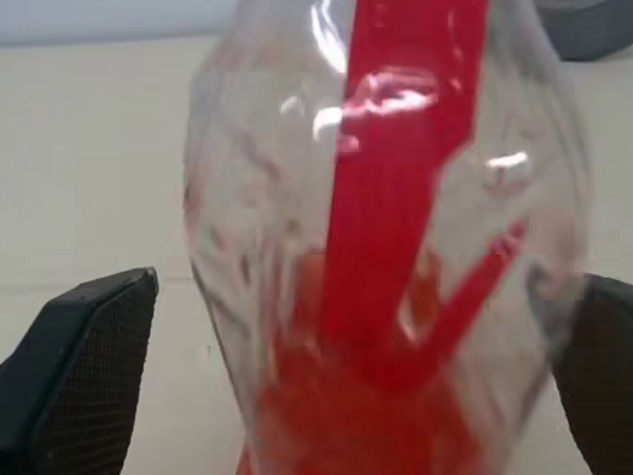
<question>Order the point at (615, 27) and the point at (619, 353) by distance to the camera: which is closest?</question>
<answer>The point at (619, 353).</answer>
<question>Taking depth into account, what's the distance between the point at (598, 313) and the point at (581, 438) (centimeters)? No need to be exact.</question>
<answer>About 2 centimetres.</answer>
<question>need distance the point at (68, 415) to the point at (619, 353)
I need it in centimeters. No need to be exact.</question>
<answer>About 7 centimetres.</answer>
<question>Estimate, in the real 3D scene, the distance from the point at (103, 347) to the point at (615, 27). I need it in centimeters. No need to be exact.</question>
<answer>About 46 centimetres.</answer>
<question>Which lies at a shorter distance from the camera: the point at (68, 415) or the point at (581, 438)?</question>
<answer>The point at (68, 415).</answer>
